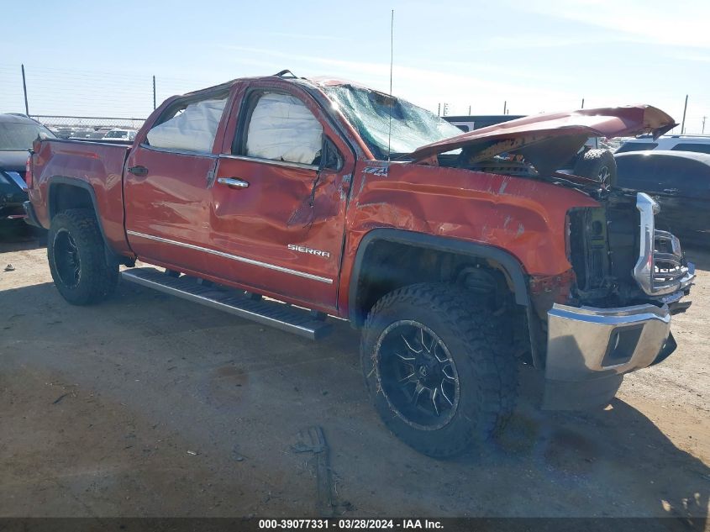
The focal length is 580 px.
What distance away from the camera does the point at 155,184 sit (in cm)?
461

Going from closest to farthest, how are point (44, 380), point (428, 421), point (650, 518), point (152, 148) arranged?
point (650, 518)
point (428, 421)
point (44, 380)
point (152, 148)

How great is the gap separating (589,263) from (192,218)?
280 centimetres

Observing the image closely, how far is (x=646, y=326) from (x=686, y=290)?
28.4 inches

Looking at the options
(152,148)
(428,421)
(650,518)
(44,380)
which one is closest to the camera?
(650,518)

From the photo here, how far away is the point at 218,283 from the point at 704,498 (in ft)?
11.1

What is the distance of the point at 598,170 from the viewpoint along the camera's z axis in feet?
12.5

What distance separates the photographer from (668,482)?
120 inches

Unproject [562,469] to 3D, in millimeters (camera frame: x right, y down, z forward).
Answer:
(1128, 1106, 3146)

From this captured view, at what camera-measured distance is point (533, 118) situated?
336 centimetres

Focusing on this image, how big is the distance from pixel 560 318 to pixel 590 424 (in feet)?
4.28

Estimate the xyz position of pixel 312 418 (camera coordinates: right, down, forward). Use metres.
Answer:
(-0.27, 0.95, 3.62)

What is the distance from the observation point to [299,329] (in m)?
3.71

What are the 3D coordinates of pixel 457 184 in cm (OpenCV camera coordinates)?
(54, -43, 305)

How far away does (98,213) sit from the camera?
204 inches

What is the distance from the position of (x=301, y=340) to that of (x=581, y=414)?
227 centimetres

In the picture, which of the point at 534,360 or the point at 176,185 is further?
the point at 176,185

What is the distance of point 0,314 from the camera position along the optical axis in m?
5.35

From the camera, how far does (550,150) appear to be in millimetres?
3285

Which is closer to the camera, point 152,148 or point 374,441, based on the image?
point 374,441

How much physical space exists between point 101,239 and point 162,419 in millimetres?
2533

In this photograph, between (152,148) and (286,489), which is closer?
(286,489)

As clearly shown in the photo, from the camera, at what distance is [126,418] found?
352cm
